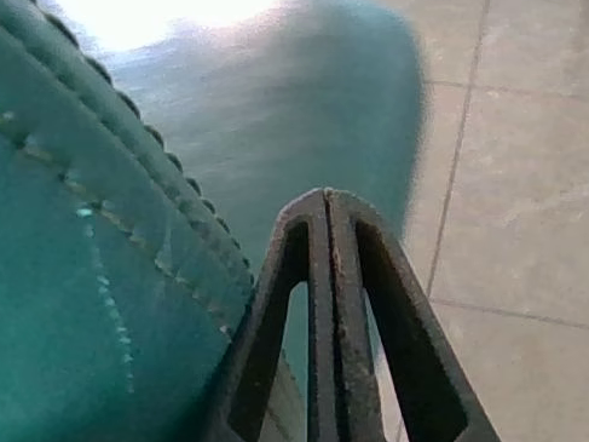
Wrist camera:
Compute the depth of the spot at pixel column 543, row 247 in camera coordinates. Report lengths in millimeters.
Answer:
1179 mm
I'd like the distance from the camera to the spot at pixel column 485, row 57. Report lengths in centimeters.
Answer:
165.6 cm
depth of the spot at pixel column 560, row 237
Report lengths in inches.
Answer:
47.2 in
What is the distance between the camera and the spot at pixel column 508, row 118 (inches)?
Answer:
57.7 in
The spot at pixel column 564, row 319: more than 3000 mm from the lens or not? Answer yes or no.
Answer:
no
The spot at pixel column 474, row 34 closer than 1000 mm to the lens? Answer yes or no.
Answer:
no
